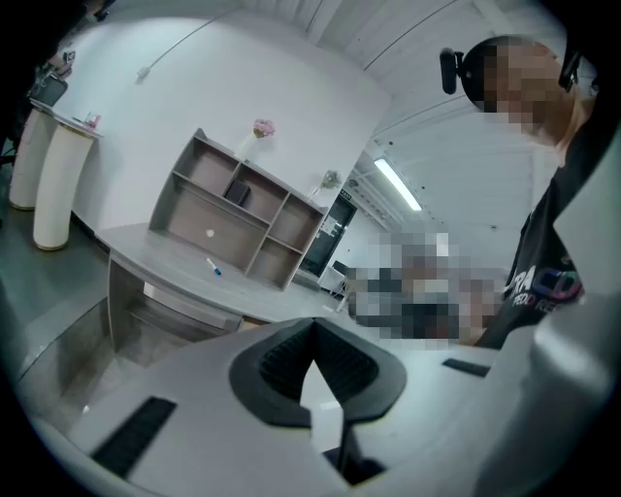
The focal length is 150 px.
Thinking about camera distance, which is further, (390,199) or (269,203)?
(390,199)

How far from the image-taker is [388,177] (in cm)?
159.1

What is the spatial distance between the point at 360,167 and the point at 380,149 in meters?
0.470

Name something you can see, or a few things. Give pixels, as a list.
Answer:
- tabletop (146, 248)

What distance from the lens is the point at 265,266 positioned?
85.7 cm

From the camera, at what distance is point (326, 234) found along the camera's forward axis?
311.2cm

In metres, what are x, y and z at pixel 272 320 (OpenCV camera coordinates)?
(-0.151, 0.300, 0.534)

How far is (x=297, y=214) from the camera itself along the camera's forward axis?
2.792 feet

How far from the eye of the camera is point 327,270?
3.182 metres

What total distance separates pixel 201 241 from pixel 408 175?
100.31 inches

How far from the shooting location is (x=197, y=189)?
604 mm

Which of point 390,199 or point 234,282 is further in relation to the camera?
point 390,199

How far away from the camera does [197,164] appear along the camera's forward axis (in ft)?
1.955

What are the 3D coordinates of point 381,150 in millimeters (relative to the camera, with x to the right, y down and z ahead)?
(979, -1301, 1661)

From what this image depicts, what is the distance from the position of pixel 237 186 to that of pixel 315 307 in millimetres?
2184

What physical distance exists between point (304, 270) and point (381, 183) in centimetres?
227.1

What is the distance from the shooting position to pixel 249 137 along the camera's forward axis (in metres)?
0.613

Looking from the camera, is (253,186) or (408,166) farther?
(408,166)
